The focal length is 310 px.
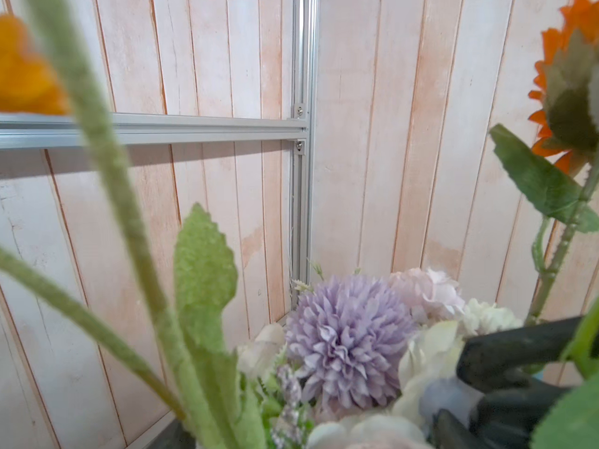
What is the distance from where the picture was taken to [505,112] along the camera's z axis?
19.02 inches

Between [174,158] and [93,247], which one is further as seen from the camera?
[174,158]

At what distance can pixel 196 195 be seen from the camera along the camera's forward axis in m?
0.49

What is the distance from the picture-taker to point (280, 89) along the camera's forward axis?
0.60 m

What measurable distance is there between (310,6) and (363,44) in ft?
0.37

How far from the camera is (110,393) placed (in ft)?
1.31

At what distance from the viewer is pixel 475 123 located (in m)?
0.51

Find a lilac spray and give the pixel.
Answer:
(350, 339)

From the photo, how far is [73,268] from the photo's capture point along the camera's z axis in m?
0.36

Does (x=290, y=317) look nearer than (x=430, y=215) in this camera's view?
Yes

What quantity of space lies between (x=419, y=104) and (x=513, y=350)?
0.53 metres

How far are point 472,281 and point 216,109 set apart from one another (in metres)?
0.52

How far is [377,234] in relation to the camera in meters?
0.63

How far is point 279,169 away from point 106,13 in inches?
13.48

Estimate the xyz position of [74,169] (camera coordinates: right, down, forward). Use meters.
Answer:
(-0.241, -0.053, 0.350)

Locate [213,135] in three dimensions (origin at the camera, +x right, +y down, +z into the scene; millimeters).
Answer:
(-116, -111, 439)

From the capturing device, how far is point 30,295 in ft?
1.07

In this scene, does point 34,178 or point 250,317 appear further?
point 250,317
